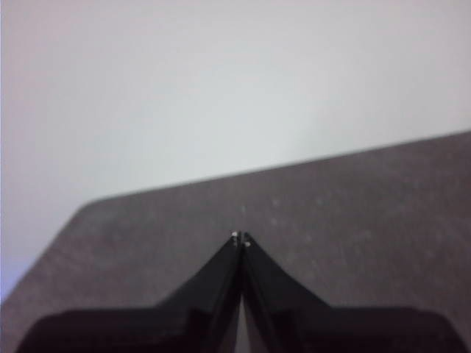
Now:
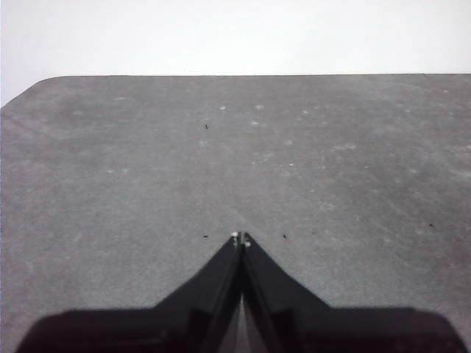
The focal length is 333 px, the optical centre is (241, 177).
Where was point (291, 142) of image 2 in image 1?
[310, 239]
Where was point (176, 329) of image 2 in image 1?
on the gripper
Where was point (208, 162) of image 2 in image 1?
hidden
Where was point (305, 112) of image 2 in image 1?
[319, 203]
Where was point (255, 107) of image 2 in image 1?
[272, 203]
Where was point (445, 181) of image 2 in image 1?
[462, 263]
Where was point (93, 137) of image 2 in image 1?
[133, 262]
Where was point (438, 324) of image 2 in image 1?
on the gripper
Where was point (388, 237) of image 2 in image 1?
hidden
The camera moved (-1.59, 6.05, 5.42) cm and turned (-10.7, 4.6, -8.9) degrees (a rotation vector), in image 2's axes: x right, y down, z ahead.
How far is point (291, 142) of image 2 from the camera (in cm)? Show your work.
Match in image 1: (310, 239)
Lens distortion: small
Corrected for the turn = (310, 239) rotated by (10.7, -4.6, 8.9) degrees = (276, 183)
Disparity in y = 183 - 142 = 41 px
Pixels from centre = 183 - 177 = 6 px
Depth = (focal length * move down - pixels from centre * move ahead) / disparity = (333 * 6.05 - 6 * 5.42) / 41 = (2014.65 - 32.52) / 41 = 1982.13 / 41 = 48.3 cm
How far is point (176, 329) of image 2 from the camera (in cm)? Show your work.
Match in image 1: it moves with the camera, so can't triangulate
Depth by eye ≈ 5.3 cm
